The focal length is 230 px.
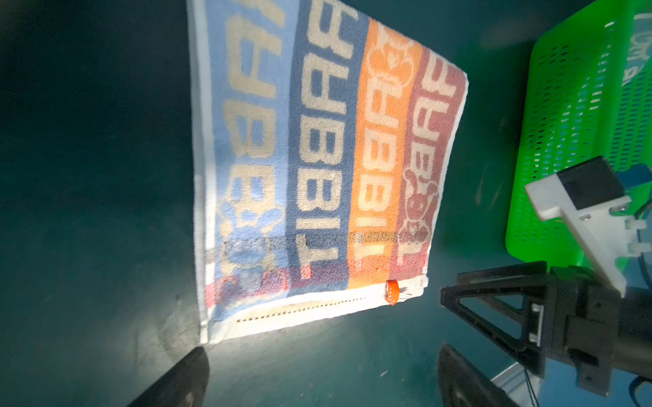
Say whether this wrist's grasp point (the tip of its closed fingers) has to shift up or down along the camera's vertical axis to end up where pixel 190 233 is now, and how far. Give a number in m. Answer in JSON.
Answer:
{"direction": "up", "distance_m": 0.035}

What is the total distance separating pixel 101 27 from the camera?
0.419 feet

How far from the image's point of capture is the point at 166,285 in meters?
0.163

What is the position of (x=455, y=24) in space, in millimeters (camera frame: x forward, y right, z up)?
(252, 146, 192)

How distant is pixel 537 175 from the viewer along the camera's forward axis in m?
0.314

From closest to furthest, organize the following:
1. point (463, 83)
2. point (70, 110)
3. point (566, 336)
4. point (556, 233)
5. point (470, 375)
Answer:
point (470, 375), point (70, 110), point (566, 336), point (463, 83), point (556, 233)

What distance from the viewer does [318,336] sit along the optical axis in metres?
0.234

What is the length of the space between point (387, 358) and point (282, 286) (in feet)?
0.625

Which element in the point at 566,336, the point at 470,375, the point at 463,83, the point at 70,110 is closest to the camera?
the point at 470,375

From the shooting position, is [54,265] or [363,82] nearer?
[54,265]

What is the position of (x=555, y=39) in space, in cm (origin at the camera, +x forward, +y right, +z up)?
(28.8, 29.3, 20.3)

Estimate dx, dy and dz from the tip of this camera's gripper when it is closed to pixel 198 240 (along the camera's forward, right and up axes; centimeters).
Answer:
(6.8, -8.7, 3.1)

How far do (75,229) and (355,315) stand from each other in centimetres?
23.8

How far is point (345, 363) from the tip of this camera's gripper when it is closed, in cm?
19.8

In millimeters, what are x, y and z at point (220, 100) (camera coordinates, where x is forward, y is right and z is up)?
(150, -68, 67)

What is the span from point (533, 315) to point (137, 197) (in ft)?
0.936

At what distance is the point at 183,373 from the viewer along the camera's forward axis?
75mm

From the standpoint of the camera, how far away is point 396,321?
0.939 ft

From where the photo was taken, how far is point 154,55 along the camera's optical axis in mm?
140

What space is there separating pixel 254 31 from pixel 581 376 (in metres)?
0.296

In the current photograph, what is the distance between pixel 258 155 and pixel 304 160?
3.7cm

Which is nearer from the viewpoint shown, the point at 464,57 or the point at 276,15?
the point at 276,15

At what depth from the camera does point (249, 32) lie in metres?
0.148

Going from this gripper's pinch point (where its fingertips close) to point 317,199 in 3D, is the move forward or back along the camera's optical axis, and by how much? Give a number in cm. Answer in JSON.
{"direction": "forward", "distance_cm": 10.4}

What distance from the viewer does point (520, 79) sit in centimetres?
32.4

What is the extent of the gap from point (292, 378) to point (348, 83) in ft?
0.860

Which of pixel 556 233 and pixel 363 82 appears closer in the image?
pixel 363 82
